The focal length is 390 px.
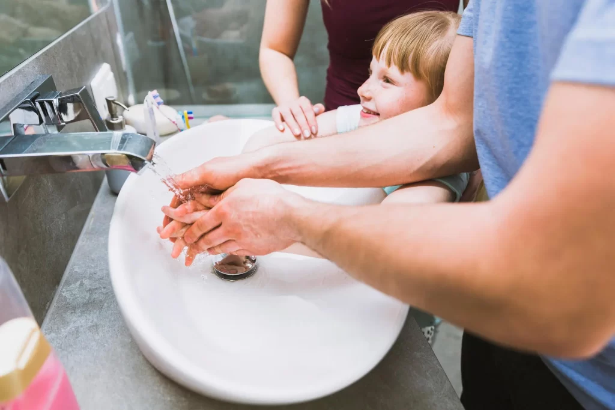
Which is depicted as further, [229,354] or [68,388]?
[229,354]

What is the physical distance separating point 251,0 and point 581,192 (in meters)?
1.43

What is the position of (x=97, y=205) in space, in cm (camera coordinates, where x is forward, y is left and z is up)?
(84, 45, 0)

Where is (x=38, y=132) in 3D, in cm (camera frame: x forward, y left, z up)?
(60, 41, 11)

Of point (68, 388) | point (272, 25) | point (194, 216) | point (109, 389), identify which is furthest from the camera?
point (272, 25)

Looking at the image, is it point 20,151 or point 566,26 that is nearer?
point 566,26

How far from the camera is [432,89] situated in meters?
0.96

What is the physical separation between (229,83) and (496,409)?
135 cm

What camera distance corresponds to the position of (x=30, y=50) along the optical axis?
618mm

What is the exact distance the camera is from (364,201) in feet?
2.72

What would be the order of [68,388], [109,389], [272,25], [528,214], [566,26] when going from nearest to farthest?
[528,214] → [566,26] → [68,388] → [109,389] → [272,25]

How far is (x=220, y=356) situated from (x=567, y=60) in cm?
49

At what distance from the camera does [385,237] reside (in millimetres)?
363

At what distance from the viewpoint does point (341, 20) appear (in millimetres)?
1057

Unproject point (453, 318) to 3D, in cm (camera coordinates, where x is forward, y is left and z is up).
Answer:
(32, -12, -9)

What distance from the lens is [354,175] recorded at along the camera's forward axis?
70 cm

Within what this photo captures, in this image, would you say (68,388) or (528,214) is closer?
(528,214)

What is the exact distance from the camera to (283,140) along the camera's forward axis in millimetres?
926

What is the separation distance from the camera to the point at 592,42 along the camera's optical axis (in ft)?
0.82

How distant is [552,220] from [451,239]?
7 centimetres

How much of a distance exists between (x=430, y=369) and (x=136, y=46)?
1324mm

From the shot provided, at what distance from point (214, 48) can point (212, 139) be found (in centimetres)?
75

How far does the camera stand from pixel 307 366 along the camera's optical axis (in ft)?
1.66
